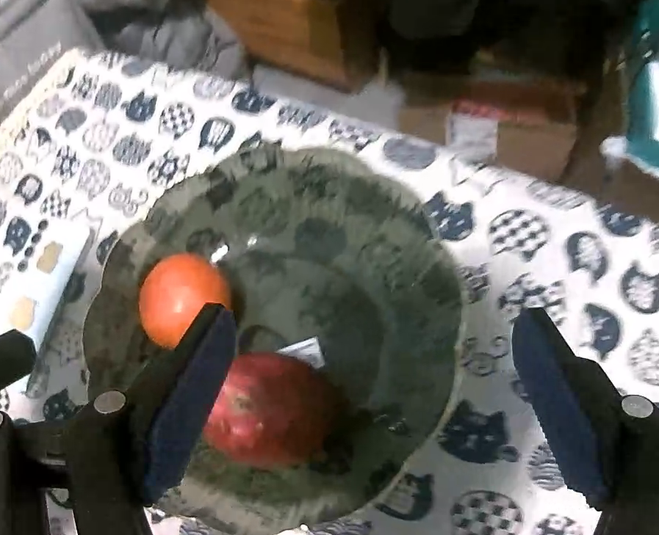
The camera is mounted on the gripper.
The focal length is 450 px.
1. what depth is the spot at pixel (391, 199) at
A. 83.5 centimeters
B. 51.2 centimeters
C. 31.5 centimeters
C. 31.5 centimeters
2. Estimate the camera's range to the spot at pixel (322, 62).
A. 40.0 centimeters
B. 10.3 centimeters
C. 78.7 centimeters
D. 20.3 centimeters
C. 78.7 centimeters
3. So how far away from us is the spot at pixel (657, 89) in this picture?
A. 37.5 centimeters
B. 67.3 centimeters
A. 37.5 centimeters
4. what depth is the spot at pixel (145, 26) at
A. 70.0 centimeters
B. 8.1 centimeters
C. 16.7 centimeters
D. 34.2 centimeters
A. 70.0 centimeters
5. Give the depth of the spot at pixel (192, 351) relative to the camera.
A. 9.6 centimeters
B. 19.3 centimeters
A. 9.6 centimeters
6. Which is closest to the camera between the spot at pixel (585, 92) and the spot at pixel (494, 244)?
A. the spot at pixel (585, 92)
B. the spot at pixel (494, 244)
B. the spot at pixel (494, 244)
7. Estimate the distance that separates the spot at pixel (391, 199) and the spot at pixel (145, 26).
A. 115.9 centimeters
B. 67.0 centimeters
B. 67.0 centimeters
